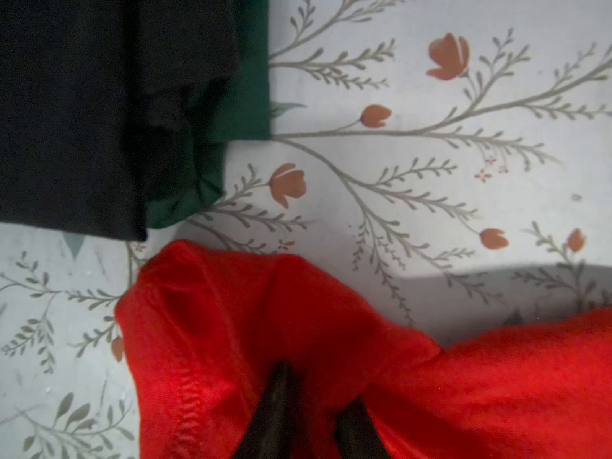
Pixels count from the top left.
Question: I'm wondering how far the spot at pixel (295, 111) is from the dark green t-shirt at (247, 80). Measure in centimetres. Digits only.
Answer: 2.1

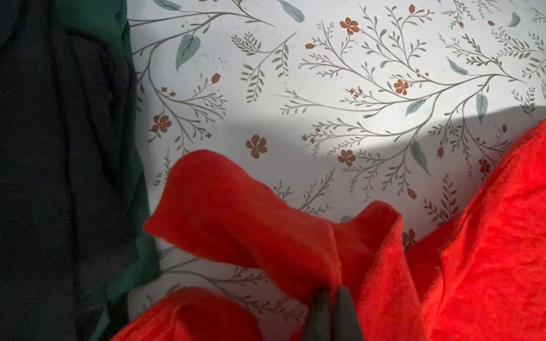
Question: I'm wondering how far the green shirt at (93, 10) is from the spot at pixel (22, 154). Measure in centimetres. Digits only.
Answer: 9.9

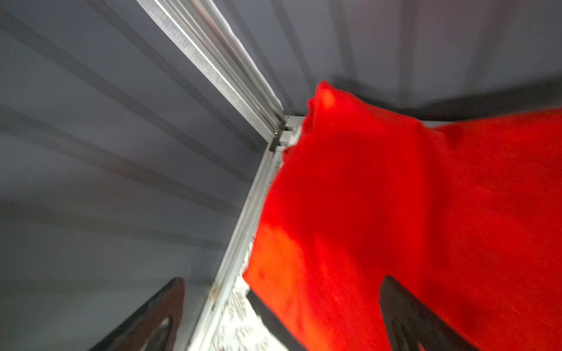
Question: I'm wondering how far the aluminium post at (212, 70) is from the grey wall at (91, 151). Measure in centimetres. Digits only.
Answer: 16.5

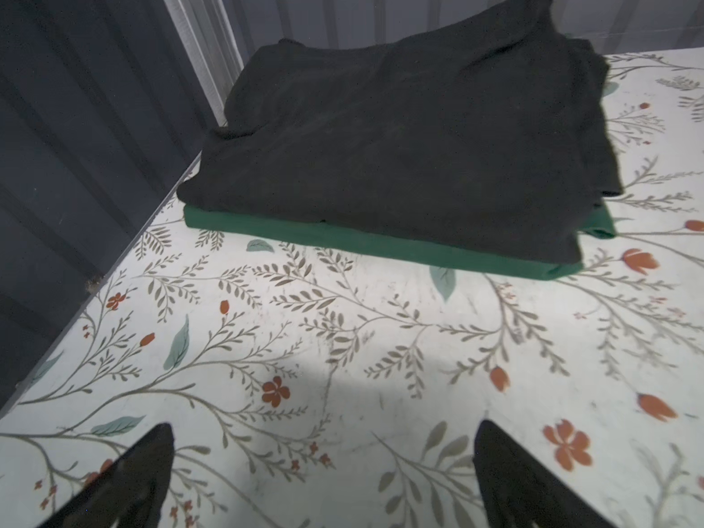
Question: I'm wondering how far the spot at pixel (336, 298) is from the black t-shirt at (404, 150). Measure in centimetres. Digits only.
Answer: 9.0

